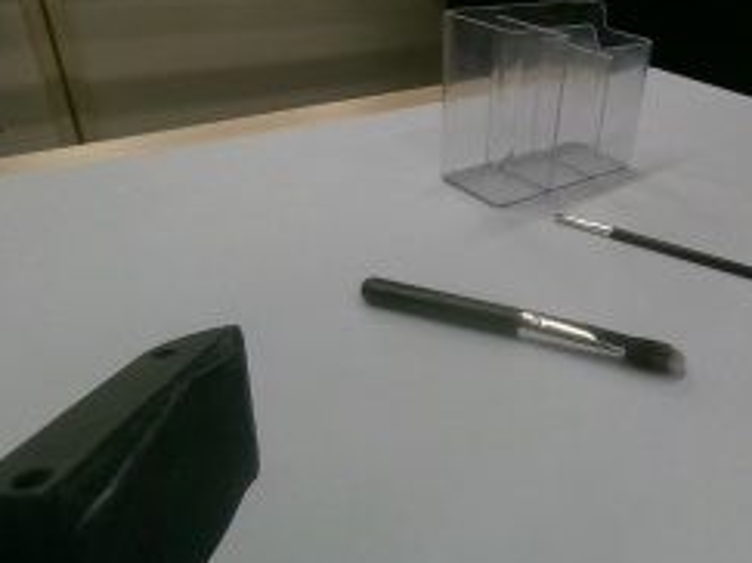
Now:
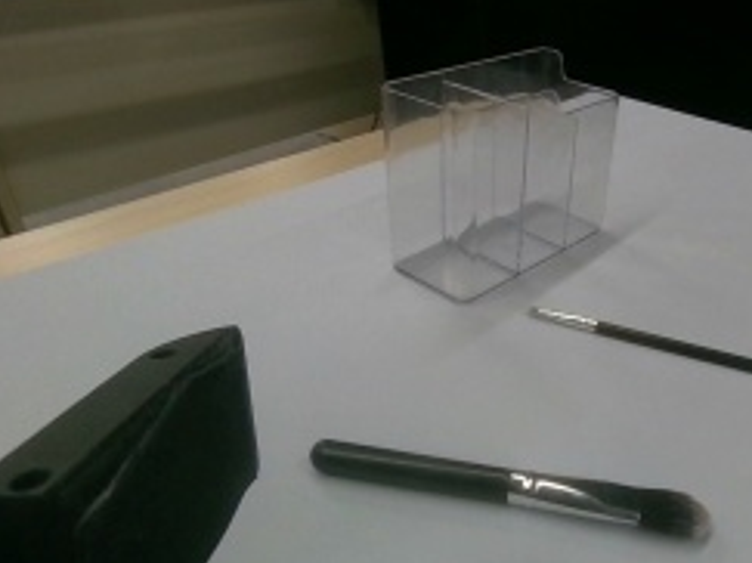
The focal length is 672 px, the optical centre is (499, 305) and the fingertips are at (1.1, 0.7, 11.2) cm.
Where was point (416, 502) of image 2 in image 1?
[443, 329]
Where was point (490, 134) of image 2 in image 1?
[535, 75]
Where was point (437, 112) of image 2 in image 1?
[491, 46]
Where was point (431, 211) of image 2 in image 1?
[477, 139]
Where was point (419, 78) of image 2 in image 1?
[479, 10]
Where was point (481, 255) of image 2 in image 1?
[517, 175]
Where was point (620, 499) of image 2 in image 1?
[612, 339]
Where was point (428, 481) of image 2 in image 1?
[455, 315]
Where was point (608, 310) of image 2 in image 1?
[624, 222]
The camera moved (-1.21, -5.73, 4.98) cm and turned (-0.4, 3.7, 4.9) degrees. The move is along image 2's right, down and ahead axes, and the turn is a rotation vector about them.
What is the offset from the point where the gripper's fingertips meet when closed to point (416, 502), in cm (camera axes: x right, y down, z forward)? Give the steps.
Match in image 1: (443, 329)
Lens distortion: small
With the camera's turn undone = (443, 329) rotated by (0.4, -3.7, -4.9) degrees = (401, 331)
Parallax in y = 331 − 502 = -171 px
Pixels from centre = 331 − 305 = 26 px
Depth = (focal length × move down − pixels from centre × move ahead) ÷ parallax = (672 × (-5.73) − 26 × 4.98) ÷ (-171) = (-3850.56 − 129.48) ÷ (-171) = -3980.04 ÷ (-171) = 23.3 cm
Right of the camera = (x − centre x) × depth ÷ focal length = (416 − 499) × 23.3 ÷ 672 = -2.9 cm
Down from the camera = (y − centre y) × depth ÷ focal length = (502 − 305) × 23.3 ÷ 672 = 6.8 cm
Offset = (right, down, depth) − fingertips = (-2.9, 6.8, 23.3) − (1.1, 0.7, 11.2) = (-4.0, 6.1, 12.1) cm
Between the fingers? no
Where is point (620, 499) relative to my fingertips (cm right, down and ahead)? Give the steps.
Match in image 1: (612, 339)
Lens distortion: small
With the camera's turn undone = (612, 339) rotated by (0.4, -3.7, -4.9) degrees = (570, 326)
Parallax in y = 326 − 499 = -173 px
Pixels from centre = 326 − 305 = 21 px
Depth = (focal length × move down − pixels from centre × move ahead) ÷ parallax = (672 × (-5.73) − 21 × 4.98) ÷ (-173) = (-3850.56 − 104.58) ÷ (-173) = -3955.14 ÷ (-173) = 22.9 cm
Right of the camera = (x − centre x) × depth ÷ focal length = (620 − 499) × 22.9 ÷ 672 = 4.1 cm
Down from the camera = (y − centre y) × depth ÷ focal length = (499 − 305) × 22.9 ÷ 672 = 6.6 cm
Offset = (right, down, depth) − fingertips = (4.1, 6.6, 22.9) − (1.1, 0.7, 11.2) = (3.0, 5.9, 11.7) cm
Between the fingers? no
